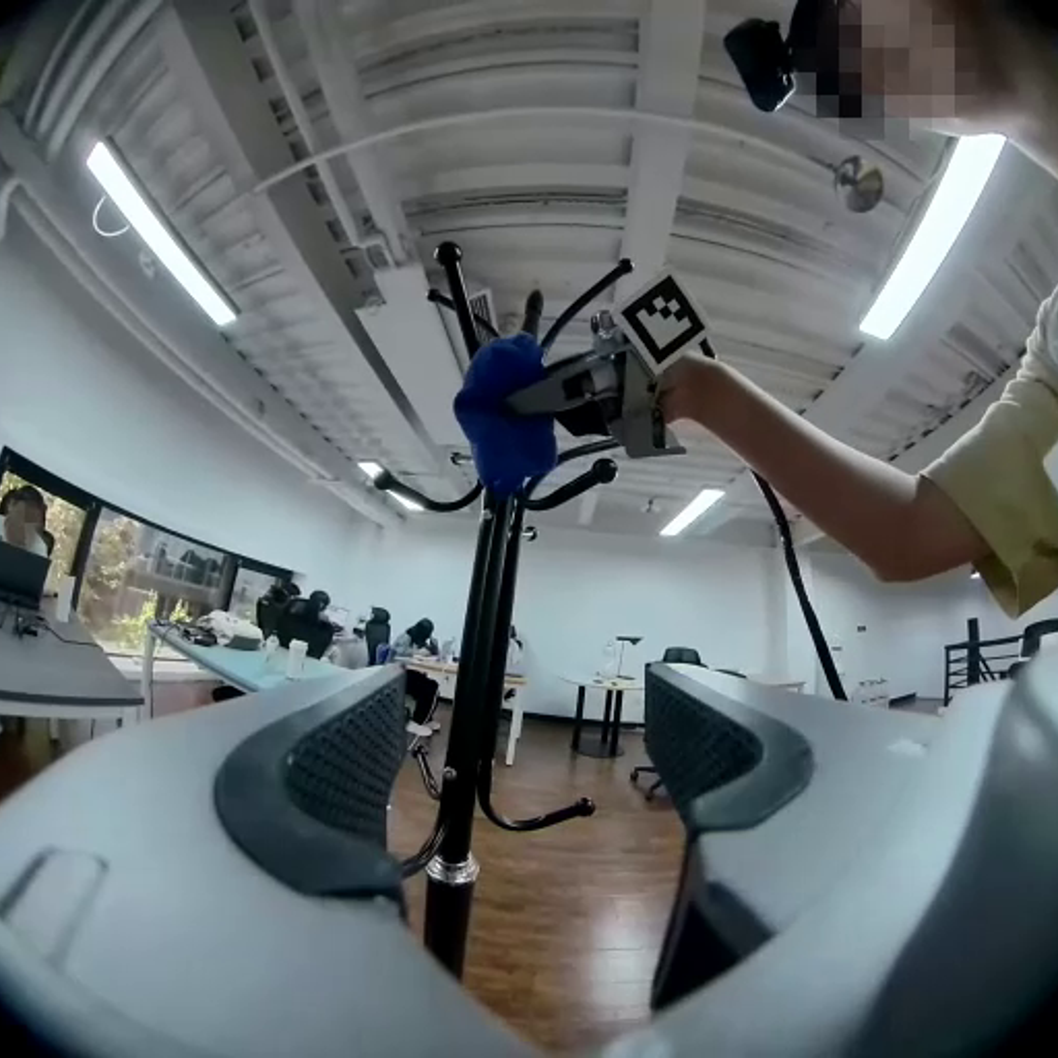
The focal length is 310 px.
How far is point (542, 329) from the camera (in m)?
1.792
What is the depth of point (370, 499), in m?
3.832
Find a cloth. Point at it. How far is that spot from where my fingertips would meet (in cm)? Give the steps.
Where the fingertips would meet: pixel (549, 663), depth ≈ 11.0 cm
Cloth: pixel (515, 449), depth ≈ 28.6 cm
Forward = object depth - fingertip depth = 28.6 - 11.0 = 17.6 cm
Right of the fingertips ≈ -1.9 cm
Down from the fingertips ≈ -12.0 cm
Total distance = sqrt(forward^2 + right^2 + down^2) = sqrt(17.6^2 + (-1.9)^2 + (-12.0)^2) = 21.4 cm
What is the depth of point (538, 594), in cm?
391.7
